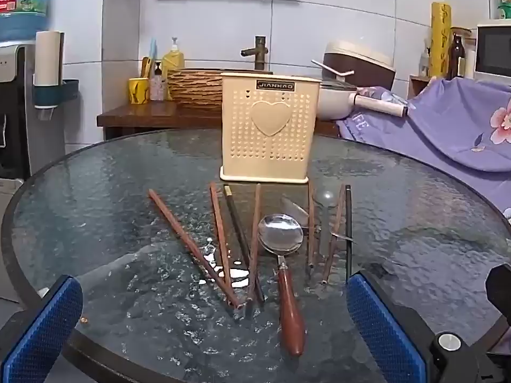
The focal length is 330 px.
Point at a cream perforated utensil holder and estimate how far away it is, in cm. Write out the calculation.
Location: (268, 111)
Opposite edges: (222, 126), (313, 130)
Span in pixels = √((313 − 222)² + (130 − 126)²) = 91 px
Real span ≈ 13.0 cm
Depth = focal length × real span ÷ span in pixels = 330 × 13.0 ÷ 91 = 47.1 cm
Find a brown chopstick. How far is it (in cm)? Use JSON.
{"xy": [155, 198], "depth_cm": 38.9}
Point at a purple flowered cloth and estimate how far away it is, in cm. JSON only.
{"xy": [458, 126], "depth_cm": 84.8}
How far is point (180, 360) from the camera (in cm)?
17.8
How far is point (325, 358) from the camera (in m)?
0.178
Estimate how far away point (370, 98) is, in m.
0.949
